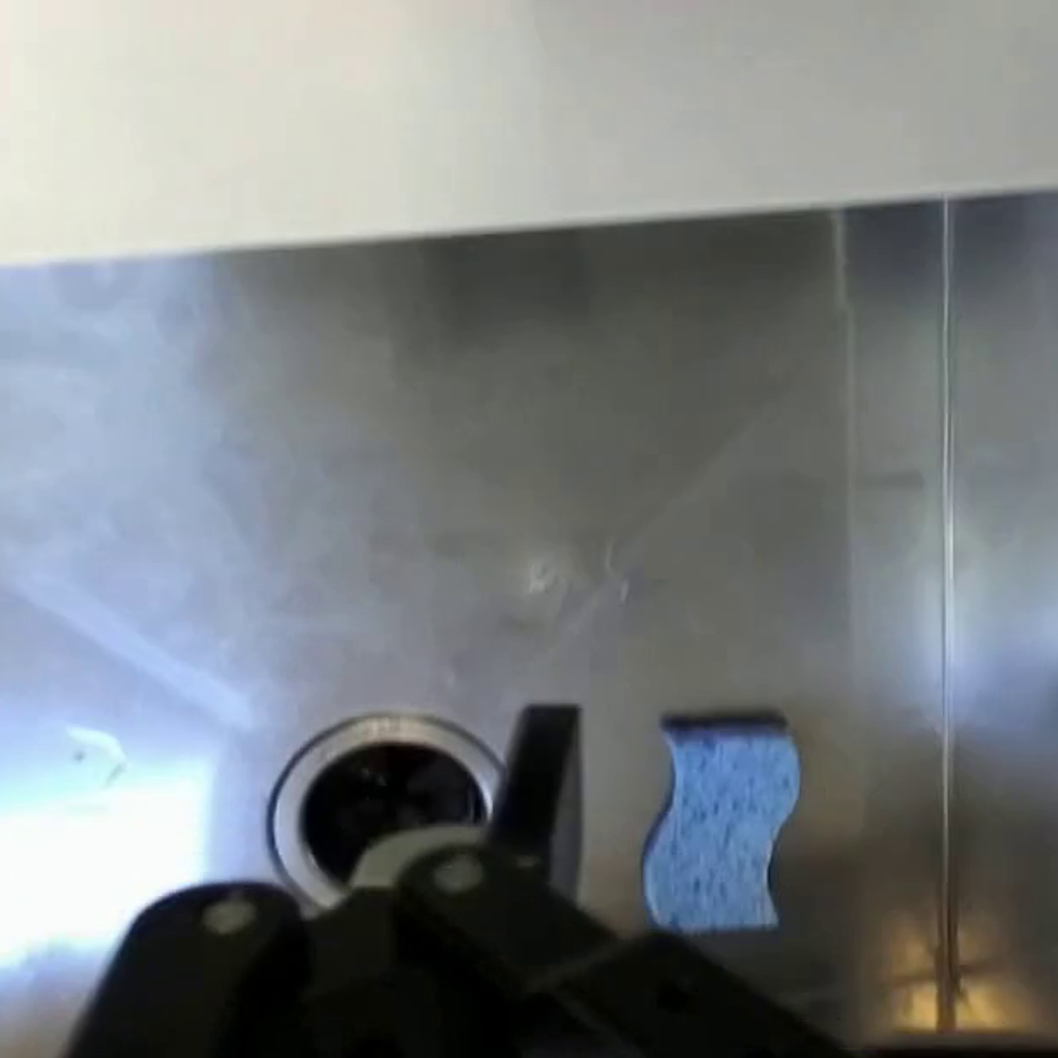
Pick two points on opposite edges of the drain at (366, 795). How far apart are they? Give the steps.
Physical span ≈ 11.0 cm
Endpoints: (274, 846), (474, 738)
Apparent span = √((474 − 274)² + (846 − 738)²) = 227 px
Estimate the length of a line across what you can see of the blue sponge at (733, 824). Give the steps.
Physical span ≈ 5.9 cm
Endpoints: (662, 813), (779, 831)
Apparent span = √((779 − 662)² + (831 − 813)²) = 118 px
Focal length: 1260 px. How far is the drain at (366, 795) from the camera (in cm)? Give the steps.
Depth = focal length × physical span / apparent span = 1260 × 11.0 / 227 = 61.1 cm
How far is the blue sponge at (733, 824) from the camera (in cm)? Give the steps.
Depth = focal length × physical span / apparent span = 1260 × 5.9 / 118 = 63.0 cm
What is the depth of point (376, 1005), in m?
0.11
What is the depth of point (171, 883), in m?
0.61
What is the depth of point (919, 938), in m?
0.69
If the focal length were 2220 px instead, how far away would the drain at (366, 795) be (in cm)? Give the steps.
Depth = focal length × physical span / apparent span = 2220 × 11.0 / 227 = 107.6 cm
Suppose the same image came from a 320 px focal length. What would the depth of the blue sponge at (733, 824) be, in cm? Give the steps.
Depth = focal length × physical span / apparent span = 320 × 5.9 / 118 = 16.0 cm
